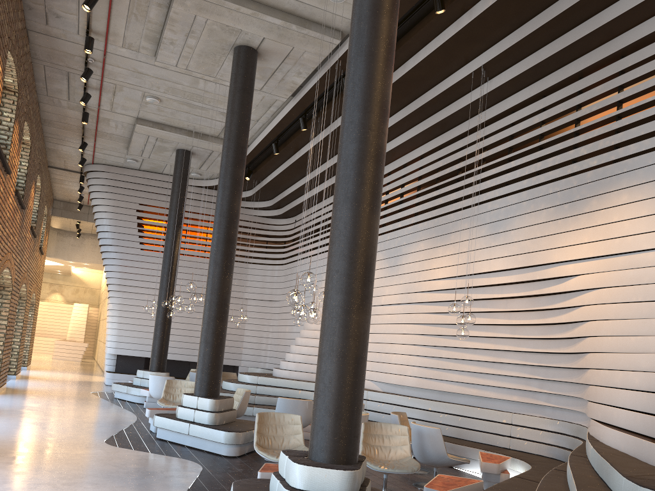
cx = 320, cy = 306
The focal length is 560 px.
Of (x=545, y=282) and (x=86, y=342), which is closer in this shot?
(x=545, y=282)

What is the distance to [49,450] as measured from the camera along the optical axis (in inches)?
270

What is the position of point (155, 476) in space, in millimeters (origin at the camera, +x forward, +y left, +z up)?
(6075, 1779, -1833)

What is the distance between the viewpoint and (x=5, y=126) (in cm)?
896

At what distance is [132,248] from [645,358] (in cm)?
1376

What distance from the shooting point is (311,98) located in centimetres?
997

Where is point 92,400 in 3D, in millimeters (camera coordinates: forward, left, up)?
(12200, 4944, -2036)

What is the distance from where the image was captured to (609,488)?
4065mm

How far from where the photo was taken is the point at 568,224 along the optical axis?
6.79m

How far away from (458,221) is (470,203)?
34 centimetres

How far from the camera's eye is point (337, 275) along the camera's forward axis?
419cm

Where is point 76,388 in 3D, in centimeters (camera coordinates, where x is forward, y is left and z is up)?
(1440, 624, -209)

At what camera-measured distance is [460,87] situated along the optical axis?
832cm

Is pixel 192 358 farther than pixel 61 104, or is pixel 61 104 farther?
pixel 192 358

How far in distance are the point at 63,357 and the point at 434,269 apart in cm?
2263

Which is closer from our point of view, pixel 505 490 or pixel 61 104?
pixel 505 490

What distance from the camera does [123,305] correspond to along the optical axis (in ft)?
52.8

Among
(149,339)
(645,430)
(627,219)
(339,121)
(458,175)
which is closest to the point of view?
(645,430)

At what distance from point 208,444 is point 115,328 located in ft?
34.1

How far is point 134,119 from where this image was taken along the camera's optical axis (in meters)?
12.2

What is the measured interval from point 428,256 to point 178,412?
472cm

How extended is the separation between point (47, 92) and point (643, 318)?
11261mm

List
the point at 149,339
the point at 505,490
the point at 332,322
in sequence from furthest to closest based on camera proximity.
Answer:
the point at 149,339 → the point at 505,490 → the point at 332,322
